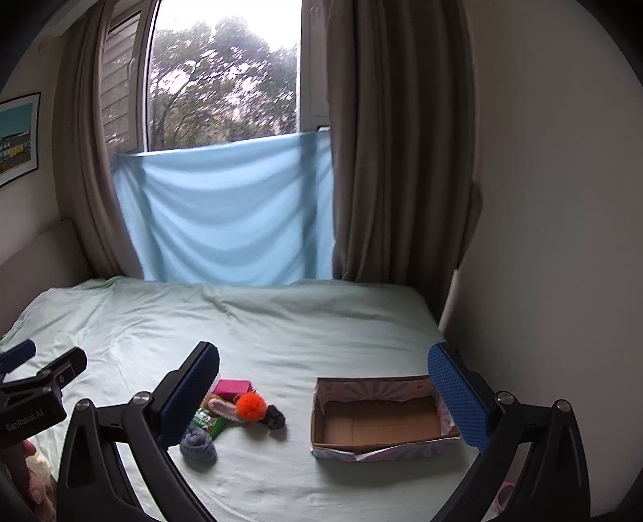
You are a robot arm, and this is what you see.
Q1. Distance of the orange pompom near column 250, row 406 from camera < 1 m?
A1. Yes.

Q2. From the camera's point of view, is the pink pouch near column 231, row 388 or the green packet near column 209, row 423 farther away?
A2. The pink pouch is deeper.

Q3. checking depth order, the blue cloth near column 225, row 213 or the bed sheet near column 281, row 321 nearer the camera?
A3. The bed sheet is in front.

Q4. Tell me the distance from the camera to the spot at pixel column 389, row 419.
A4. Roughly 0.486 m.

Q5. Depth reading at the empty patterned cardboard box near column 378, row 418?
A5. I'd estimate 0.493 m.

Q6. Compared with the spot at pixel column 400, row 118, is the grey rolled sock near column 198, row 443 closer to the camera?
A6. Yes.

